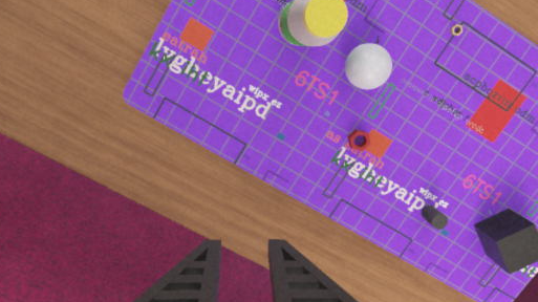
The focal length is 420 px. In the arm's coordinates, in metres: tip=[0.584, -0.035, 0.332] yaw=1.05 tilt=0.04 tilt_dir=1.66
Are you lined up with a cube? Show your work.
Cube: pixel (509, 240)
Spot straight below the gripper: (234, 103)
Error right in the image ~ 0.274 m
Error up in the image ~ -0.134 m
Image right, in the arm's axes = (cos(yaw), sin(yaw)) = (cos(1.05), sin(1.05)) = (0.498, 0.867)
Image up, in the arm's axes = (-sin(yaw), cos(yaw)) = (-0.867, 0.498)
Move = error right * image right + error up * image up = 0.274 * (0.498, 0.867) + (-0.134) * (-0.867, 0.498) = (0.253, 0.171) m
New position = tip + move = (0.584, -0.035) + (0.253, 0.171) = (0.837, 0.136) m
Distance to move = sqrt(0.253**2 + 0.171**2) = 0.305 m
Lined up (within 0.02 m)? 0.305 >= 0.02, so no
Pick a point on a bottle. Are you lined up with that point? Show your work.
Bottle: pixel (313, 18)
Spot straight below the gripper: (234, 103)
Error right in the image ~ 0.055 m
Error up in the image ~ 0.077 m
Image right, in the arm's axes = (cos(yaw), sin(yaw)) = (cos(1.05), sin(1.05)) = (0.498, 0.867)
Image up, in the arm's axes = (-sin(yaw), cos(yaw)) = (-0.867, 0.498)
Move = error right * image right + error up * image up = 0.055 * (0.498, 0.867) + 0.077 * (-0.867, 0.498) = (-0.039, 0.086) m
New position = tip + move = (0.584, -0.035) + (-0.039, 0.086) = (0.545, 0.051) m
Distance to move = sqrt((-0.039)**2 + 0.086**2) = 0.094 m
Lined up (within 0.02 m)? 0.094 >= 0.02, so no
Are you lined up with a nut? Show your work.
Nut: pixel (363, 144)
Spot straight below the gripper: (234, 103)
Error right in the image ~ 0.131 m
Error up in the image ~ -0.042 m
Image right, in the arm's axes = (cos(yaw), sin(yaw)) = (cos(1.05), sin(1.05)) = (0.498, 0.867)
Image up, in the arm's axes = (-sin(yaw), cos(yaw)) = (-0.867, 0.498)
Move = error right * image right + error up * image up = 0.131 * (0.498, 0.867) + (-0.042) * (-0.867, 0.498) = (0.102, 0.093) m
New position = tip + move = (0.584, -0.035) + (0.102, 0.093) = (0.686, 0.058) m
Distance to move = sqrt(0.102**2 + 0.093**2) = 0.138 m
Lined up (within 0.02 m)? 0.138 >= 0.02, so no
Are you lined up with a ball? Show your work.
Ball: pixel (368, 66)
Spot straight below the gripper: (234, 103)
Error right in the image ~ 0.120 m
Error up in the image ~ 0.039 m
Image right, in the arm's axes = (cos(yaw), sin(yaw)) = (cos(1.05), sin(1.05)) = (0.498, 0.867)
Image up, in the arm's axes = (-sin(yaw), cos(yaw)) = (-0.867, 0.498)
Move = error right * image right + error up * image up = 0.120 * (0.498, 0.867) + 0.039 * (-0.867, 0.498) = (0.026, 0.123) m
New position = tip + move = (0.584, -0.035) + (0.026, 0.123) = (0.610, 0.088) m
Distance to move = sqrt(0.026**2 + 0.123**2) = 0.126 m
Lined up (within 0.02 m)? 0.126 >= 0.02, so no
